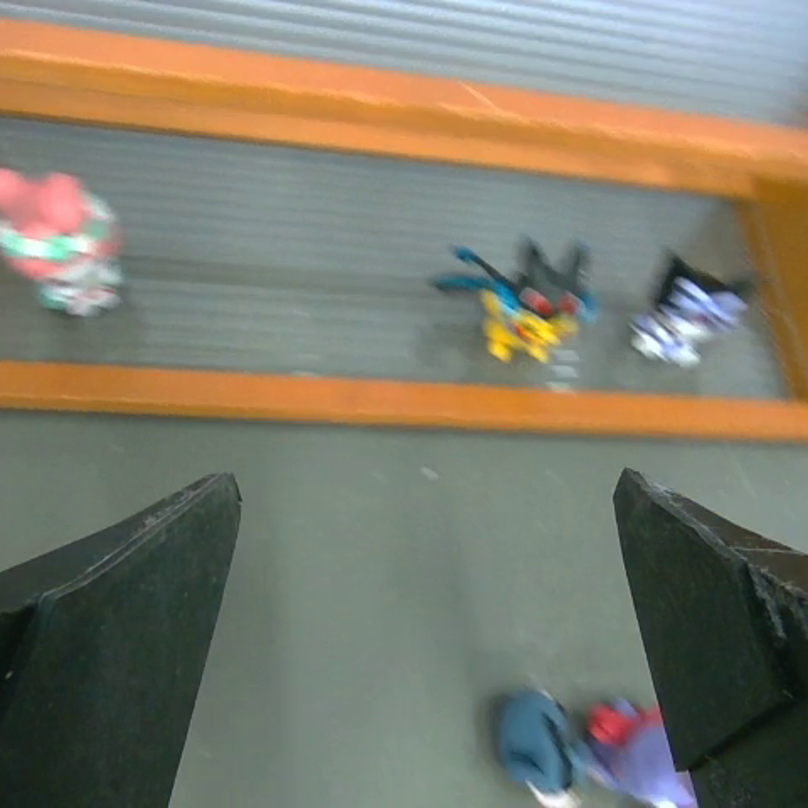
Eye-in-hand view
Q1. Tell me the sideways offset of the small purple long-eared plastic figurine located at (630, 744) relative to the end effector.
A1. right: 80 mm

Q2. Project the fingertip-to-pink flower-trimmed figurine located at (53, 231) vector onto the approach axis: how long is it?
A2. 135 mm

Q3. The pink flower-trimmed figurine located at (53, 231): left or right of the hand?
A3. left

